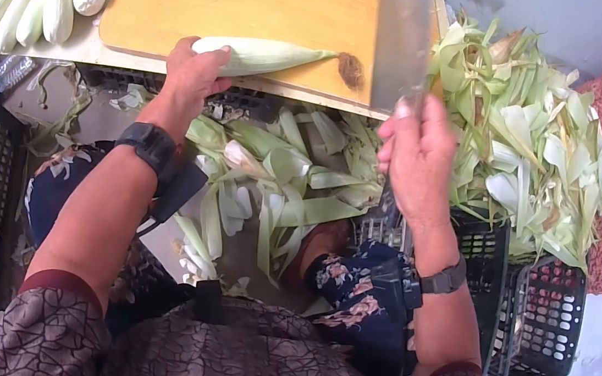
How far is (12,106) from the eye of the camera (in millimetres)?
610

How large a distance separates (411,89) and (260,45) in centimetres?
21.2

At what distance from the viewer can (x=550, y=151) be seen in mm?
556

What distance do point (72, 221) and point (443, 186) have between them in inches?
12.27

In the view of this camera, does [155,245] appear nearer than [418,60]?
No

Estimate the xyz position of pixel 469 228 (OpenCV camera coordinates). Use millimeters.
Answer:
(417, 105, 759)

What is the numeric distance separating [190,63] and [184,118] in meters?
0.061

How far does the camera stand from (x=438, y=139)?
282 millimetres

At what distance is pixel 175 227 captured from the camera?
0.699 meters

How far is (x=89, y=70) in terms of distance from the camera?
601 mm

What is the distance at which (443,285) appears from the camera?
0.989 feet

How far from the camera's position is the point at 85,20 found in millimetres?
394

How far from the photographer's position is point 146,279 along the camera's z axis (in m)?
0.354

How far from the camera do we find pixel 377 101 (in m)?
0.361

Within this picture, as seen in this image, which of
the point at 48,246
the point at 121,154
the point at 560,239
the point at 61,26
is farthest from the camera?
the point at 560,239

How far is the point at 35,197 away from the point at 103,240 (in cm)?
10.5

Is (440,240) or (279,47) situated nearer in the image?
(440,240)

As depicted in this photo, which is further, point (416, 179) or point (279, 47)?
point (279, 47)

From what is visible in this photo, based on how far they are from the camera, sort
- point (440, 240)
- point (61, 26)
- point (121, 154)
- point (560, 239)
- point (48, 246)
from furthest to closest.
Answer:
point (560, 239) > point (61, 26) > point (440, 240) > point (121, 154) > point (48, 246)

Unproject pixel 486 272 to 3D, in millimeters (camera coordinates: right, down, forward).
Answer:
(432, 202, 683)

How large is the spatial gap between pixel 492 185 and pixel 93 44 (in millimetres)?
781

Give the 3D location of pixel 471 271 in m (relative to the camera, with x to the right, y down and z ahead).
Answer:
(0.414, 0.206, 0.725)

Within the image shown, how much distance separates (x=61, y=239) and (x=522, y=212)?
75.4cm
